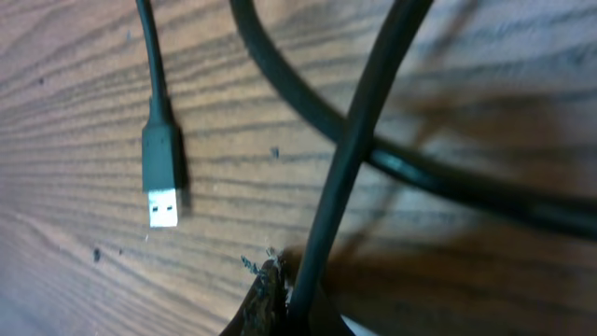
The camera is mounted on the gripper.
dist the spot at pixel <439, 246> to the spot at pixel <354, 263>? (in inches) about 1.0 inches
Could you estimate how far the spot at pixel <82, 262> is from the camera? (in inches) about 6.6 inches
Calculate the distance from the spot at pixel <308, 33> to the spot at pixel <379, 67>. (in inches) about 1.1 inches
